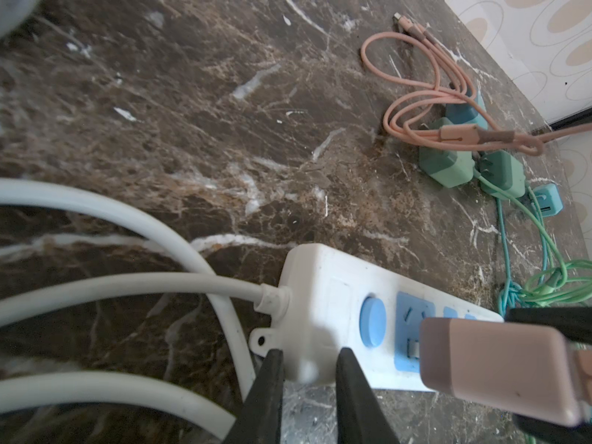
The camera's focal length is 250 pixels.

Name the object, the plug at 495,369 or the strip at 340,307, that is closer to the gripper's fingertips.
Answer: the strip
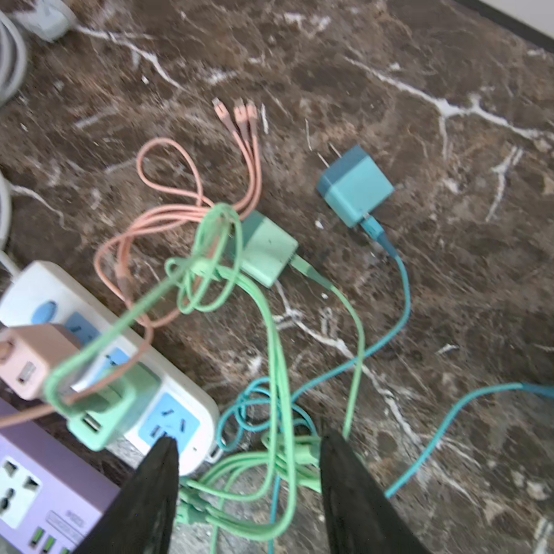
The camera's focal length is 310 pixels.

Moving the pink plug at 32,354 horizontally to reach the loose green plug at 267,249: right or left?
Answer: right
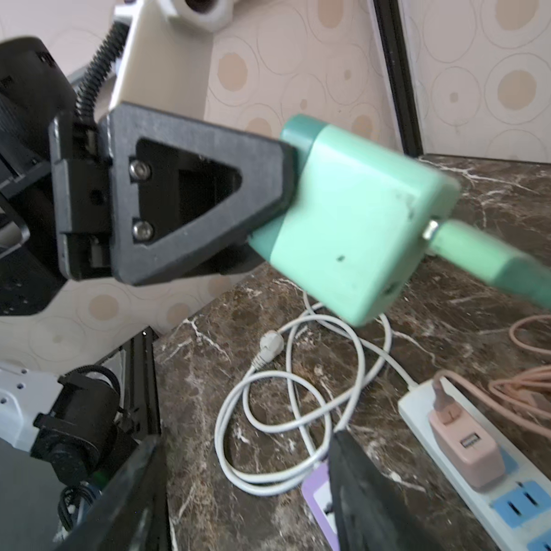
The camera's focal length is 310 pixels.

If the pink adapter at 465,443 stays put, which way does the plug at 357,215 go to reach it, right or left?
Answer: right
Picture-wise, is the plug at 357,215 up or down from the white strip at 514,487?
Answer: up
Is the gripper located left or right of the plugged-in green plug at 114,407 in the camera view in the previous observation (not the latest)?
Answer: right
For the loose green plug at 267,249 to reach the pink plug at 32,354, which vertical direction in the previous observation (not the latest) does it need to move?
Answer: down
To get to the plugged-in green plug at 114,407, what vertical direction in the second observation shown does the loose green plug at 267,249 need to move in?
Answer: down
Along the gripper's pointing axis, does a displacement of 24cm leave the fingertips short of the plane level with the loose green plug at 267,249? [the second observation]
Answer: no
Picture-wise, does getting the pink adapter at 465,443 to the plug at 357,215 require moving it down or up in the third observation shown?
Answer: up
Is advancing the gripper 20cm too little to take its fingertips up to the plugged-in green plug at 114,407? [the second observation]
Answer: no
